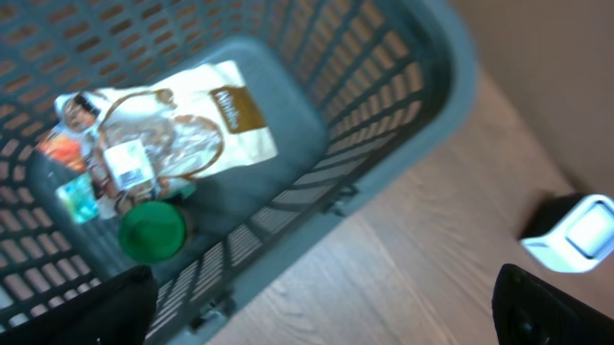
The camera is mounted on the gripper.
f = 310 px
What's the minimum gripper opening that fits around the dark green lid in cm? Something like 6.6 cm.
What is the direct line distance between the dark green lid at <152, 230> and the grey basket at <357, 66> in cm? Just about 28.0 cm.
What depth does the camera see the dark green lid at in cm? That's 32.8 cm.
